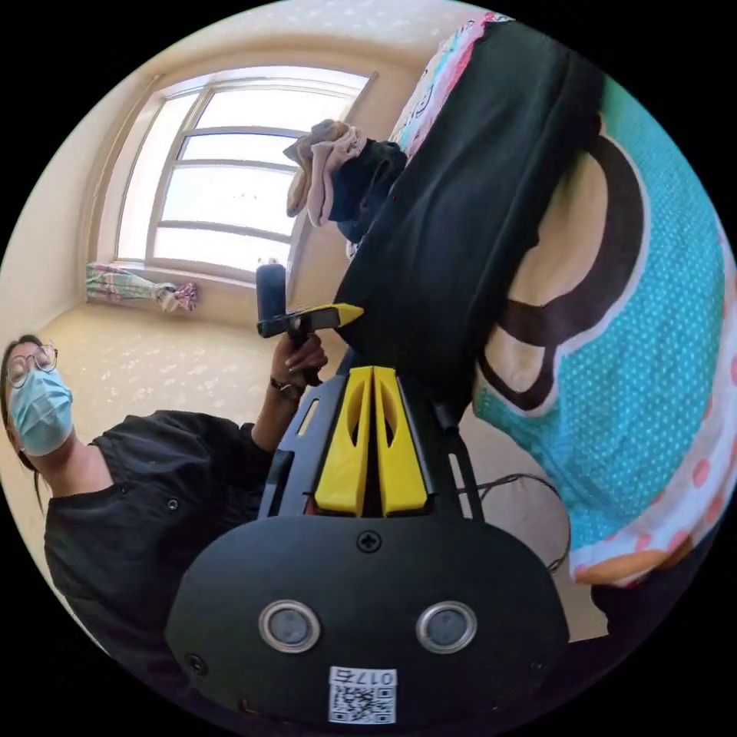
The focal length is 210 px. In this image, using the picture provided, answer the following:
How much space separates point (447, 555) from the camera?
0.040 metres

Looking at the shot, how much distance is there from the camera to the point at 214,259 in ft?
3.625

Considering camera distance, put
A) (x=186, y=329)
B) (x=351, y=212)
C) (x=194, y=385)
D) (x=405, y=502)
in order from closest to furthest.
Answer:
(x=405, y=502) < (x=351, y=212) < (x=194, y=385) < (x=186, y=329)

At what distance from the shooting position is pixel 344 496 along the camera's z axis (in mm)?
60

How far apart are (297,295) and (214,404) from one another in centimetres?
77.5

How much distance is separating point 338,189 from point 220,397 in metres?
0.855

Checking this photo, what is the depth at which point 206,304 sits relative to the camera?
1.111 meters

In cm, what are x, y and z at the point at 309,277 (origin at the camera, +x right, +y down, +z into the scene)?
(-33.1, -57.7, 114.7)

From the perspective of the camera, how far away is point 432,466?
0.223ft

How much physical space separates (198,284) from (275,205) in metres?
0.689

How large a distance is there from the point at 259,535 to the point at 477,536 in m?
0.058

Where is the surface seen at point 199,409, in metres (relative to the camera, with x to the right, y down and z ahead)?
(-0.659, 0.127, 0.691)

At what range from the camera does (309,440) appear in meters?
0.078

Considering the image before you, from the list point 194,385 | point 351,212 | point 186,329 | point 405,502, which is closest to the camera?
point 405,502

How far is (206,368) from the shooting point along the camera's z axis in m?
0.870

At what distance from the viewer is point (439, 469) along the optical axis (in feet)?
0.221

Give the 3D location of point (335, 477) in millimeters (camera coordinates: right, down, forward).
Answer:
(-10, 33, 66)

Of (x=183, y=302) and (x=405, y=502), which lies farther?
(x=183, y=302)

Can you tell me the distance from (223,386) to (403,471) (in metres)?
1.013

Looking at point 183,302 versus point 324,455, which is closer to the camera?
point 324,455

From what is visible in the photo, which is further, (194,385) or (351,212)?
(194,385)

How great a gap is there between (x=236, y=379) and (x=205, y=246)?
101.4 centimetres

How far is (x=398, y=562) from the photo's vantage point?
0.040m
